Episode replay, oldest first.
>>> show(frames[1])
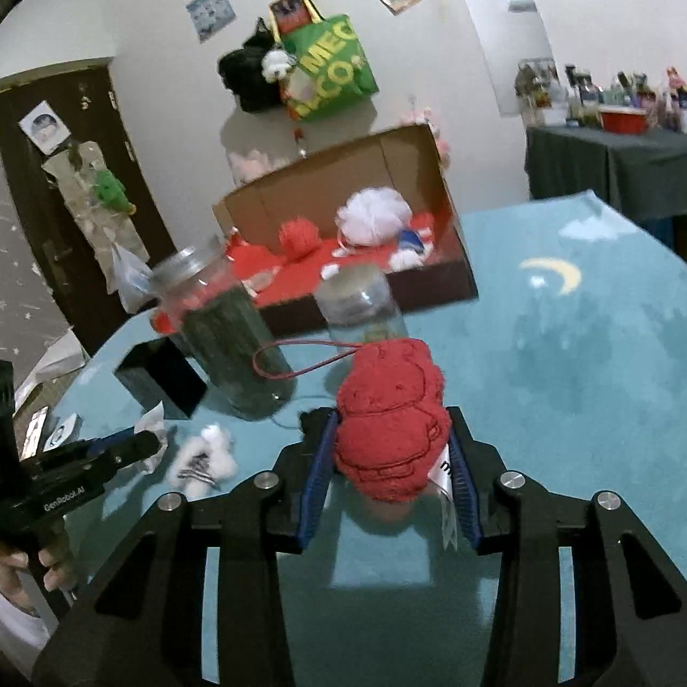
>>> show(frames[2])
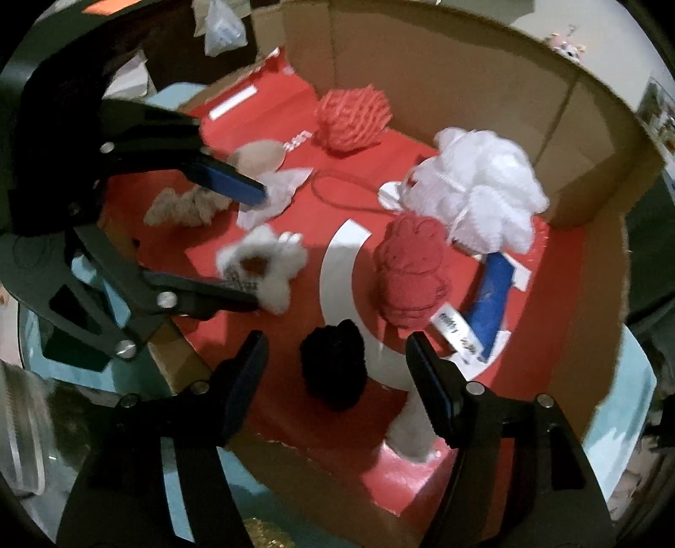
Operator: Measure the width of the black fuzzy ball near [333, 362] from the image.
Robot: Measured across, the black fuzzy ball near [333, 362] comes to 0.030 m.
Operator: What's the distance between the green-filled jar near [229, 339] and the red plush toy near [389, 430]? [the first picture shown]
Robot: The segment joining the green-filled jar near [229, 339] and the red plush toy near [389, 430] has a length of 0.134 m.
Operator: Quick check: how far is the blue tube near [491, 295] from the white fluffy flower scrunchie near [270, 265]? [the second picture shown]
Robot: The blue tube near [491, 295] and the white fluffy flower scrunchie near [270, 265] sit about 0.131 m from each other.
